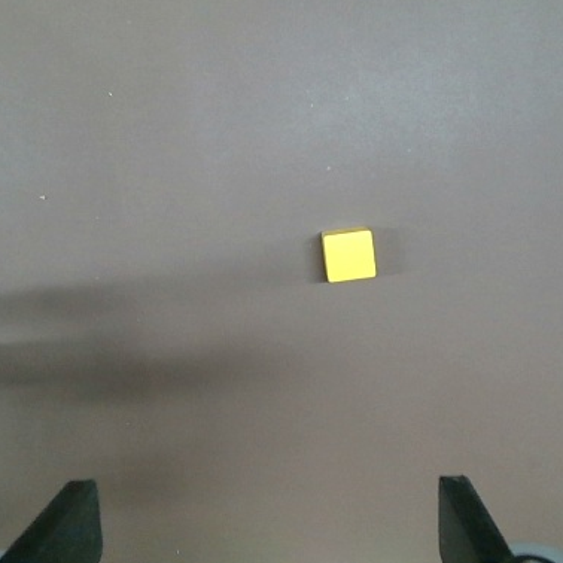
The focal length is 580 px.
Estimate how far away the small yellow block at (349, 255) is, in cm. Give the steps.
Physical span ~ 5.2 cm
Opposite edges: (346, 230), (352, 279)
Span in the image = sqrt((352 - 346)**2 + (279 - 230)**2) = 49 px
Distance from the camera = focal length * physical span / span in the image = 580 * 5.2 / 49 = 61.6 cm
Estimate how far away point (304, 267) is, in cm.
64.8
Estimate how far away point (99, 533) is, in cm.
15.3
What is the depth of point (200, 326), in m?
0.659
